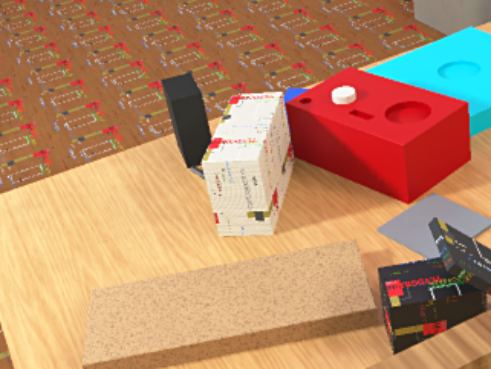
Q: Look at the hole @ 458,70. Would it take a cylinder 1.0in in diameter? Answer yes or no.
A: yes
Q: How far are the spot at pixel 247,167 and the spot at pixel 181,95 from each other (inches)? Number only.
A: 7.0
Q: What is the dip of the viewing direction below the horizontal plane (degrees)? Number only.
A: 31
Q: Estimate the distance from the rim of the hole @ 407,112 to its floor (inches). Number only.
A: 0.3
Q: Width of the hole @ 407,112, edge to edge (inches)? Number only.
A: 1.9
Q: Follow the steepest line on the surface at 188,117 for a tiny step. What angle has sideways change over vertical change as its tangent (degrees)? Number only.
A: 0
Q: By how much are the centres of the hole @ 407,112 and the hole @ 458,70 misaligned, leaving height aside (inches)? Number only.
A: 7.4
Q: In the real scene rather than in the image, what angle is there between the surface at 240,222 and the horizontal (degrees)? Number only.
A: 90
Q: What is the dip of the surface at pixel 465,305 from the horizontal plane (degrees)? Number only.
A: 90
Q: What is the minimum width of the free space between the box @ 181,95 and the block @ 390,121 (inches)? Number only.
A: 3.6
